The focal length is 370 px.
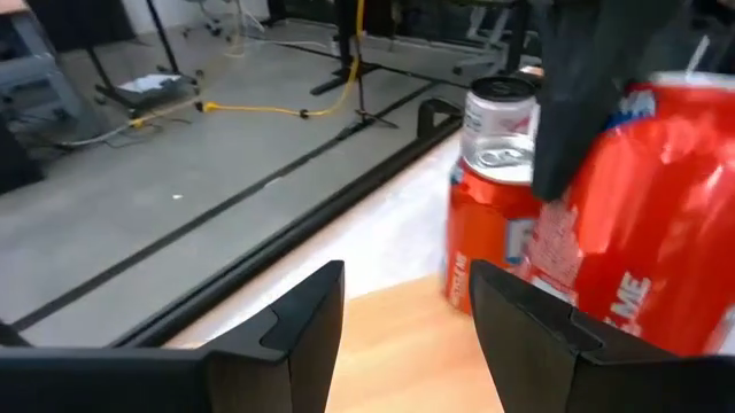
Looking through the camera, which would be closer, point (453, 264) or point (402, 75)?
point (453, 264)

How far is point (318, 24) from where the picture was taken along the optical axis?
159.65 inches

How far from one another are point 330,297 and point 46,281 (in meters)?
1.98

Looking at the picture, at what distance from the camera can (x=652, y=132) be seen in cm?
10.9

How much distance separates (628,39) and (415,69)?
129.37 inches

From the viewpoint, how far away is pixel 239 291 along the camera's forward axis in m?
0.36

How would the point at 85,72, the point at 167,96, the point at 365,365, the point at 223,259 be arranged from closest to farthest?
the point at 365,365
the point at 223,259
the point at 167,96
the point at 85,72

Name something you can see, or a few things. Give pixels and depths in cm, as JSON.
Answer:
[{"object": "red can", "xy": [492, 207], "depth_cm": 20.7}]

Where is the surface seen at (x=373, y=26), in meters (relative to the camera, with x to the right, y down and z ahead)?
(0.026, -1.735, 3.502)

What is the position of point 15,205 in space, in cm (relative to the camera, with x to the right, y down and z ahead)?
(-188.8, -2.2, 195.4)

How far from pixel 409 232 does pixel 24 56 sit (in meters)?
2.81

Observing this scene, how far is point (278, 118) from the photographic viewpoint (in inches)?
102.54

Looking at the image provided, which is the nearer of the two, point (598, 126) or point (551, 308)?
point (551, 308)

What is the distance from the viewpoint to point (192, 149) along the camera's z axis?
2336 millimetres

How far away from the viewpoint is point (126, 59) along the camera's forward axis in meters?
3.48

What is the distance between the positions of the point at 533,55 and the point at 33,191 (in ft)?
10.74

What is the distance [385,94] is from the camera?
9.245 ft

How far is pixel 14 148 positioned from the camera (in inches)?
81.63
